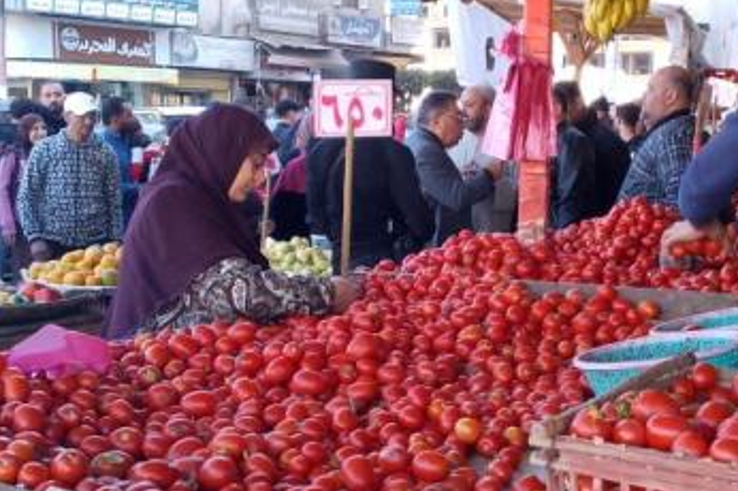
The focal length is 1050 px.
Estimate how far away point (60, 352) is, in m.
3.03
